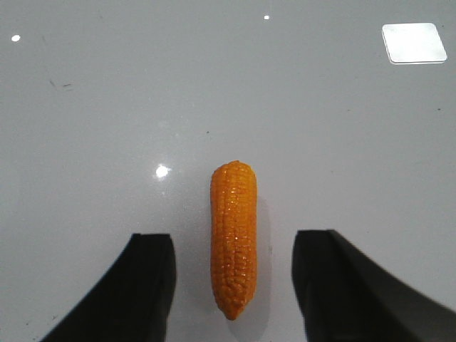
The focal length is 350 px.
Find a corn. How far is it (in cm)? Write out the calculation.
Position in the image: (233, 184)
Edge pixels: (233, 161), (233, 319)
Size in the image = 319 − 161 = 158 px
Physical size ≈ 13.6 cm
Distance = focal length × physical size ÷ size in the image = 350 × 13.6 ÷ 158 = 30.1 cm
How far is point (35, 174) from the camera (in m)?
0.385
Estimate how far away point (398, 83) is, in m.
0.422
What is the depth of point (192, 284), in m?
0.317
